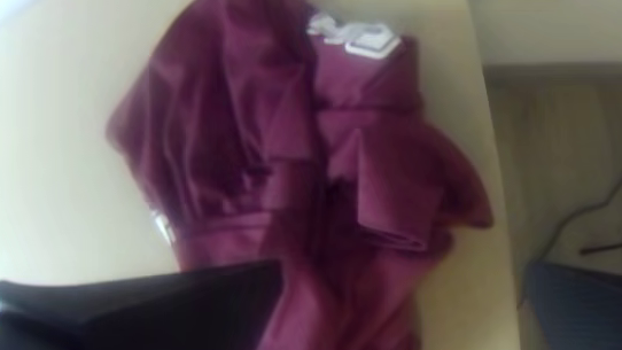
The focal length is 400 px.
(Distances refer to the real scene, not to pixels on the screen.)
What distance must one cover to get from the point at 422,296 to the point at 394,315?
38 mm

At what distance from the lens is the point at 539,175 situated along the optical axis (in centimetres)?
96.8

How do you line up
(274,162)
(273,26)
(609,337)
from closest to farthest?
1. (609,337)
2. (274,162)
3. (273,26)

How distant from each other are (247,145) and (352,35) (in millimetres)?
95

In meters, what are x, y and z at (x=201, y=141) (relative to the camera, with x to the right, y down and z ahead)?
(-0.073, -0.021, 0.254)

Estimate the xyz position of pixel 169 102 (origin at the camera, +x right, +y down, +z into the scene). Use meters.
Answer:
(-0.106, -0.051, 0.274)

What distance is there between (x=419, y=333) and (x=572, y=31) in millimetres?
867

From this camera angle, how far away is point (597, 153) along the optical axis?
36.49 inches

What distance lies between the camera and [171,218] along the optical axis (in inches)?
9.99

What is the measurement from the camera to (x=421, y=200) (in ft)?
0.618

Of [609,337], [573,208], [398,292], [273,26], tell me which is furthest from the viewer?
[573,208]

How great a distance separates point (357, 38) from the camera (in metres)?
0.222

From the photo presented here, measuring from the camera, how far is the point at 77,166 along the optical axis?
33.3 cm

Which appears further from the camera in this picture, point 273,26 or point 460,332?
point 273,26

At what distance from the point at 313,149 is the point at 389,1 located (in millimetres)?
140

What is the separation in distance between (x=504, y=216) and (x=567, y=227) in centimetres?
91.3

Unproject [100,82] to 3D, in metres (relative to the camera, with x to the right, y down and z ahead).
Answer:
(-0.215, -0.088, 0.346)

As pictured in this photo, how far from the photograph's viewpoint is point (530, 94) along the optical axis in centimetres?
101.4

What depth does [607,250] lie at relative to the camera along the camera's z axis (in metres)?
0.869

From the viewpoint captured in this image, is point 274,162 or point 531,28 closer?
point 274,162

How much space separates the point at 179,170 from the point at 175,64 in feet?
0.264

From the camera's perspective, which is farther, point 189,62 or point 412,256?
point 189,62

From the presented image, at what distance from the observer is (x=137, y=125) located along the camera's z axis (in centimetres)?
28.6
